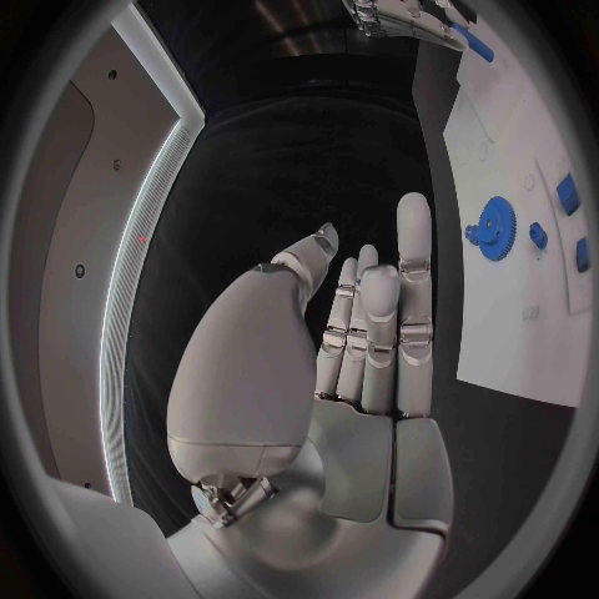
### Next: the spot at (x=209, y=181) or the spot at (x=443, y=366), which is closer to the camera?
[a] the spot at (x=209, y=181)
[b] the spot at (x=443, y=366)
b

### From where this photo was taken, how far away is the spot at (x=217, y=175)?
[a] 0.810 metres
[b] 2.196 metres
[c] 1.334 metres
a

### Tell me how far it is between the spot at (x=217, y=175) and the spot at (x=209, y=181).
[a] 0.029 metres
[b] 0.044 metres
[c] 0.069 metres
c

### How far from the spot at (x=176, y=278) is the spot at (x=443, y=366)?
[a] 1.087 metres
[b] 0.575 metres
a

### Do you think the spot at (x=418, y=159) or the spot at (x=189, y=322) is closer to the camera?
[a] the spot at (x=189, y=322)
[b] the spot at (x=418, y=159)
b

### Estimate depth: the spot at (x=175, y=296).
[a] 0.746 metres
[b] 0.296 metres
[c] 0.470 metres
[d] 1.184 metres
a

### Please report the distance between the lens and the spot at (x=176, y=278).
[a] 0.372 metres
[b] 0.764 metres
b

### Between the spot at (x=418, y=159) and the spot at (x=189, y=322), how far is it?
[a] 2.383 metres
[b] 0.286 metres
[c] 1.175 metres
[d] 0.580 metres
c

